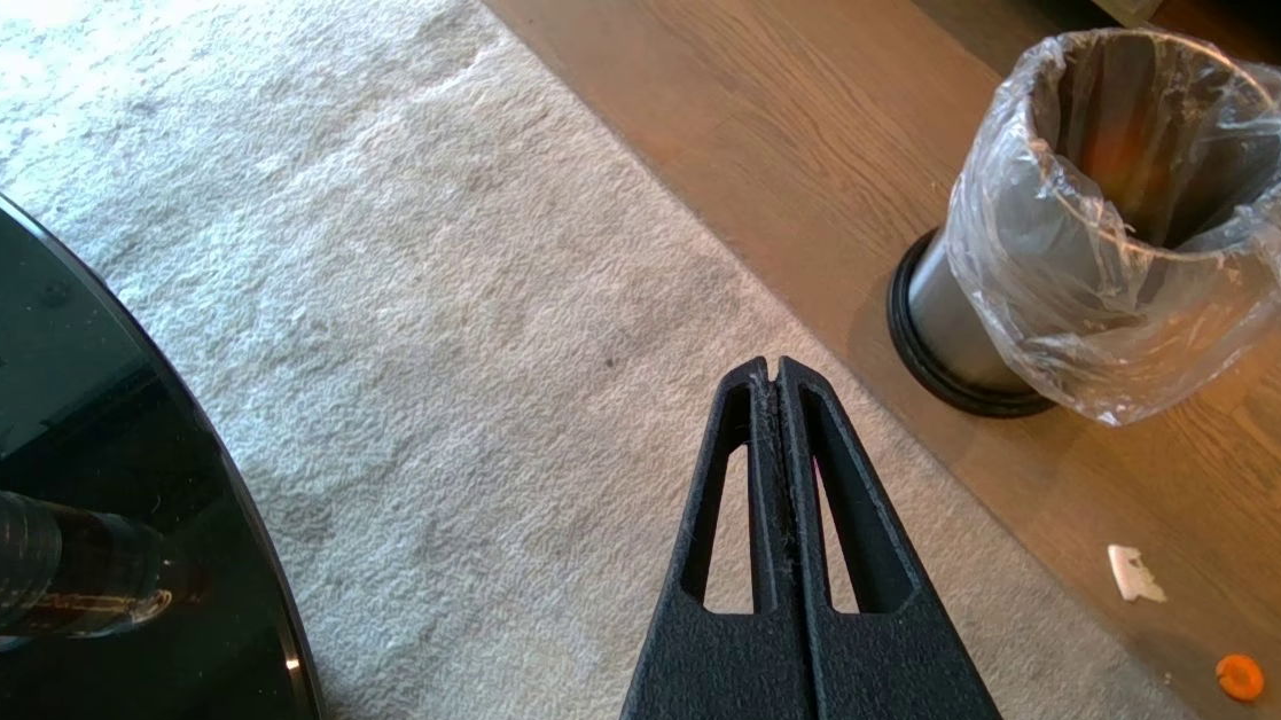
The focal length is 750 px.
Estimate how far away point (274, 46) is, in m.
0.912
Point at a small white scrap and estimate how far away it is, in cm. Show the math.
Location: (1138, 586)
Edges: (1112, 545), (1145, 597)
Size in the image = sqrt((1145 - 1112)**2 + (597 - 545)**2) = 62 px
Physical size ~ 5.9 cm
Depth = focal length * physical size / size in the image = 750 * 5.9 / 62 = 71.4 cm
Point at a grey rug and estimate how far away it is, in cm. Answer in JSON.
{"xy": [439, 302], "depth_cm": 81.1}
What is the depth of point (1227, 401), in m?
0.808
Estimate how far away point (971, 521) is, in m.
0.757
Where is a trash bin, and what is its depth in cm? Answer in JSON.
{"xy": [1173, 167], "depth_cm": 59.3}
